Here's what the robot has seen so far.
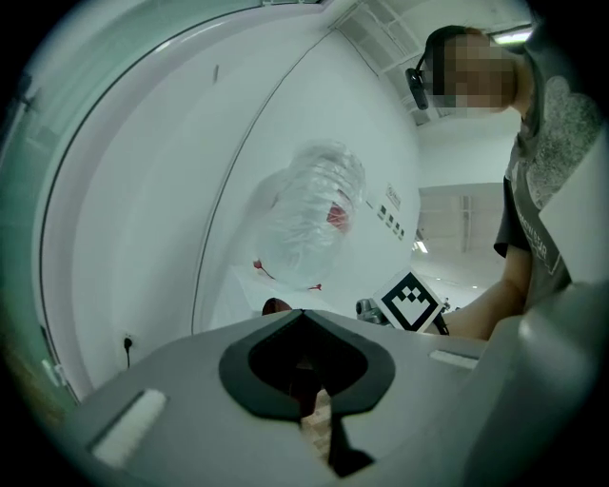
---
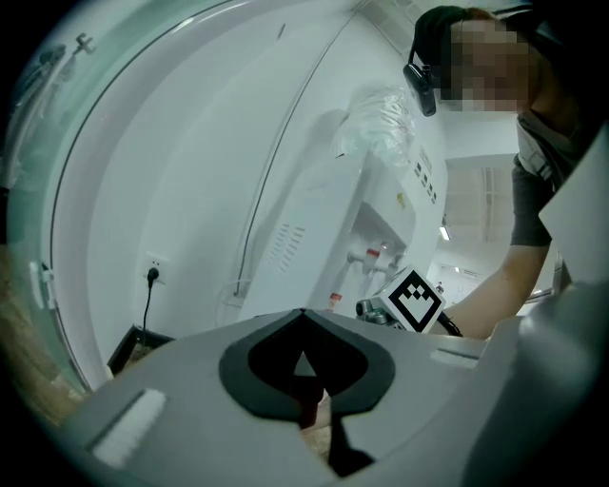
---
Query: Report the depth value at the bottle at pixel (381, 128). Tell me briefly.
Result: 303 mm, roughly.
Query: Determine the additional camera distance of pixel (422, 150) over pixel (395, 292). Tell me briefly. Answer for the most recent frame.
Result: Estimated 708 mm.
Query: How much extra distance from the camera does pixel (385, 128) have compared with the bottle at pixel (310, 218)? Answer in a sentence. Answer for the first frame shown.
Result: Pixel (385, 128) sits 591 mm further back.
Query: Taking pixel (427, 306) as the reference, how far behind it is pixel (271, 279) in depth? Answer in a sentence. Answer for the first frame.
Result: My estimate is 249 mm.
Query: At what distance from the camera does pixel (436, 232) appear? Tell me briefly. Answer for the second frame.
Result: Around 1111 mm.
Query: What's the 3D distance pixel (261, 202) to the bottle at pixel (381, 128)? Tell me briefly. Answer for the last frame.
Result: Looks like 419 mm.
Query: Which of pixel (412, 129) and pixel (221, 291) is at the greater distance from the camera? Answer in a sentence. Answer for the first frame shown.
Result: Pixel (412, 129) is farther.
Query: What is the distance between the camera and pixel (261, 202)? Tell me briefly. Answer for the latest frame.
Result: Roughly 453 mm from the viewpoint.
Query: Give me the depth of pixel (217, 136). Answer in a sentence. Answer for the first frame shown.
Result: Its depth is about 387 mm.
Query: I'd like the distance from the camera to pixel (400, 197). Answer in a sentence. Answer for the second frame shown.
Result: Pixel (400, 197) sits about 284 mm away.
